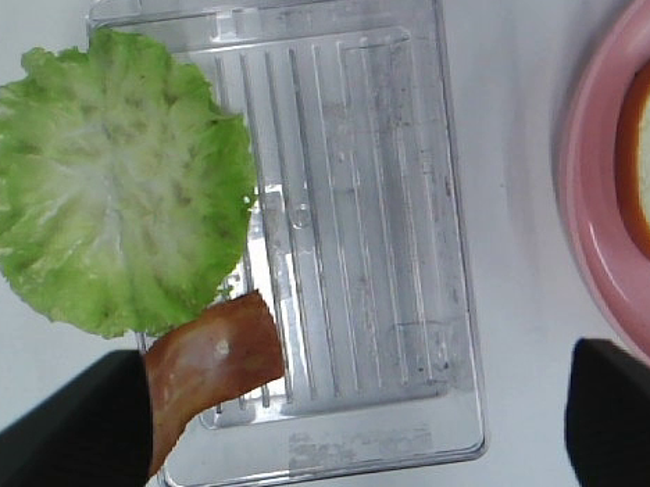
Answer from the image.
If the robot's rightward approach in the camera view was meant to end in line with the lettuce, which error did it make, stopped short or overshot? overshot
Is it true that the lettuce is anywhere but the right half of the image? yes
